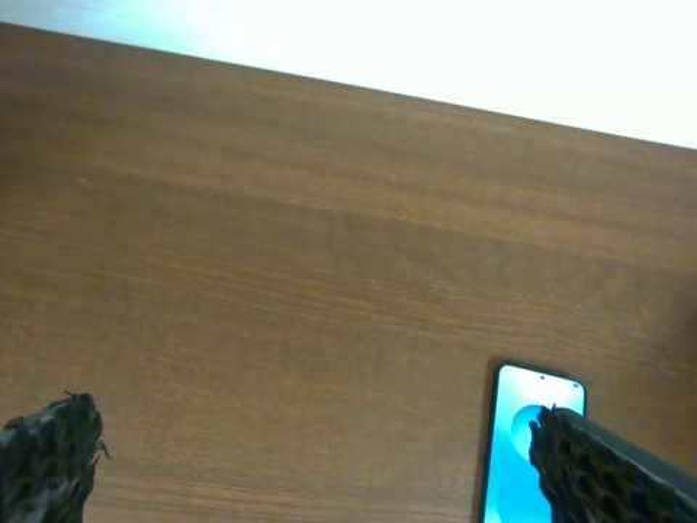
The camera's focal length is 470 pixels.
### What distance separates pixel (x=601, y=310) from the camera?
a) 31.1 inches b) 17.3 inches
b) 17.3 inches

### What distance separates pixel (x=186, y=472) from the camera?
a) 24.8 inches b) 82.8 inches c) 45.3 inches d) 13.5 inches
d) 13.5 inches

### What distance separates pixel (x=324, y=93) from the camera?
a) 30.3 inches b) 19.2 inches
b) 19.2 inches

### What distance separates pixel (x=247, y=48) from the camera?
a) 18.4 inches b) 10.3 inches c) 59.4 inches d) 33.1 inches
a) 18.4 inches

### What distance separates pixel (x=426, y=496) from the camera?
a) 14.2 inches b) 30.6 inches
a) 14.2 inches

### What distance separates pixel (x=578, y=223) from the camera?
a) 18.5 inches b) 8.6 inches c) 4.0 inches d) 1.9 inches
a) 18.5 inches

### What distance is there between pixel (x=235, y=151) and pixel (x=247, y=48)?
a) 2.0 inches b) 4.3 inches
b) 4.3 inches

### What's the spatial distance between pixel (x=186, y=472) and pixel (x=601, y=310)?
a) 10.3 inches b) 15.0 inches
b) 15.0 inches

